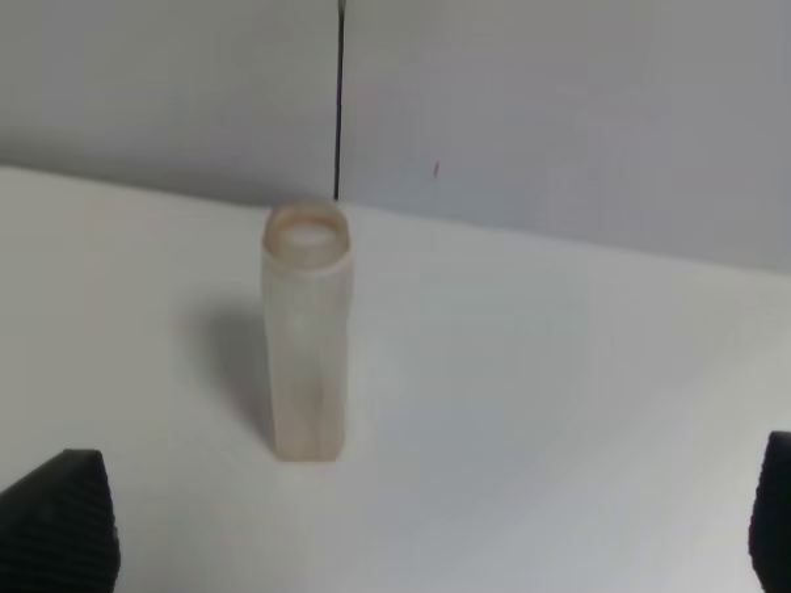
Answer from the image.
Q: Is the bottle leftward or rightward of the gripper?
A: left
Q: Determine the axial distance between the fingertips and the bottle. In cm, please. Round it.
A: 23
